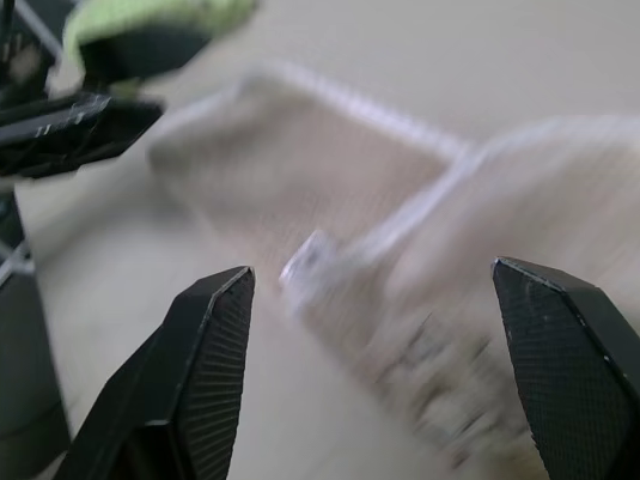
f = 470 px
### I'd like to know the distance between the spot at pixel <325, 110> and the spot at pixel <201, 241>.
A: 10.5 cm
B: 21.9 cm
A: 10.5 cm

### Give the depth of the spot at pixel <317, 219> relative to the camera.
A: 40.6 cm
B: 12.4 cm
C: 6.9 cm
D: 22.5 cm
D: 22.5 cm

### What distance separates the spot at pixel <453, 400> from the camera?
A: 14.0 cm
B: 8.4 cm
A: 14.0 cm

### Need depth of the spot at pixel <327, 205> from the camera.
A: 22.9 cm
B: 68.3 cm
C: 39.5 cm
A: 22.9 cm

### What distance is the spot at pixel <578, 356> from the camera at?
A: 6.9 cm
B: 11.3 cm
A: 6.9 cm

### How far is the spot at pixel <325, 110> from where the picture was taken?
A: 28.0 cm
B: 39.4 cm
A: 28.0 cm

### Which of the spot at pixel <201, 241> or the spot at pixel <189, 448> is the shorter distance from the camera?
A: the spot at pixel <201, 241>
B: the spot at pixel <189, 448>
B: the spot at pixel <189, 448>

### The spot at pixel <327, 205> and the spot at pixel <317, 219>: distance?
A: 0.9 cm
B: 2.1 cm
A: 0.9 cm

